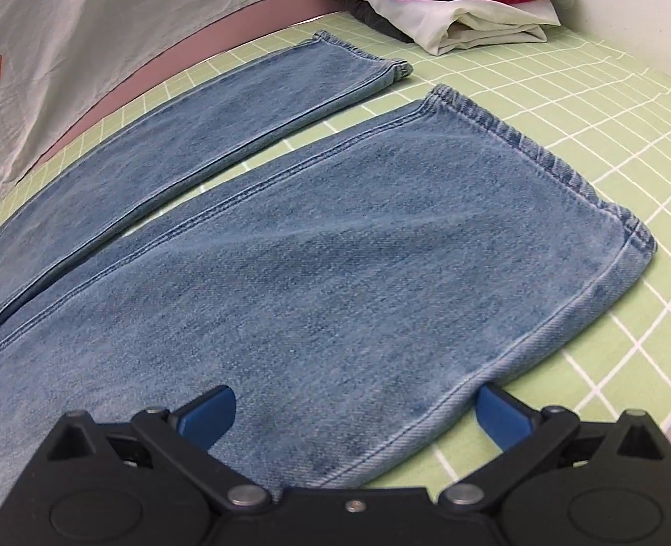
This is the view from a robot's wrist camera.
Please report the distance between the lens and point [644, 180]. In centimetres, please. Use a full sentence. Point [644, 180] lies at roughly 20.0 cm from the camera.
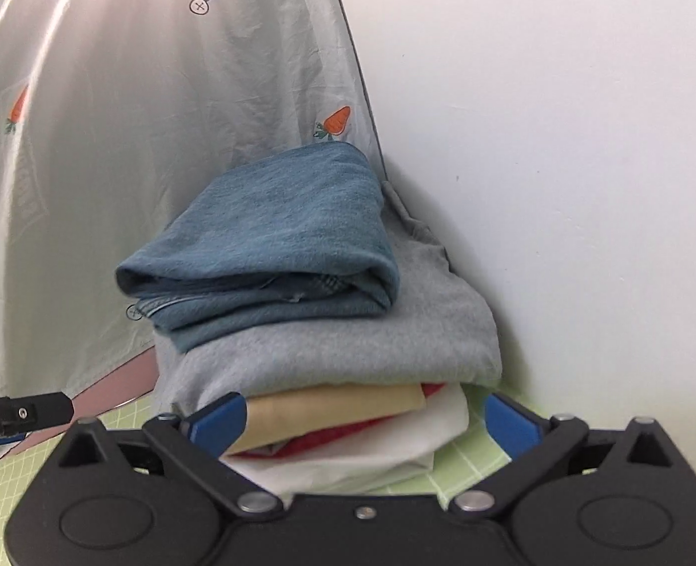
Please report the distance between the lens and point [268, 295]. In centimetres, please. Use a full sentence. Point [268, 295] lies at roughly 26.2 cm from the camera.
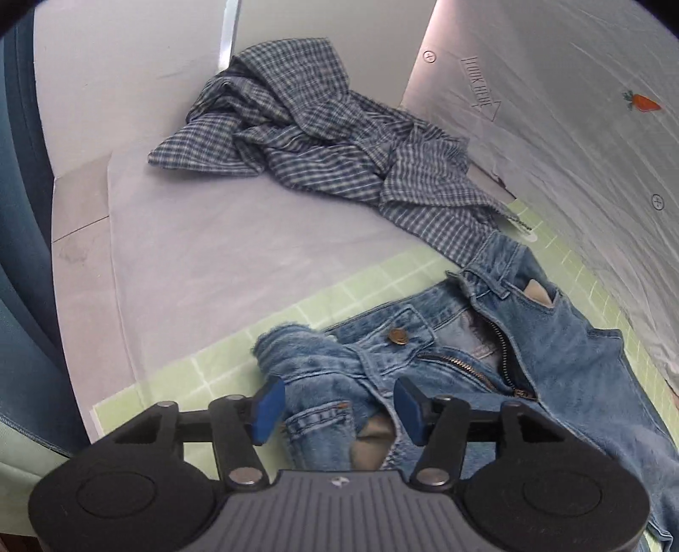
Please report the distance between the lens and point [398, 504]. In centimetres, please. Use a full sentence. Point [398, 504] lies at roughly 5.2 cm from the camera.
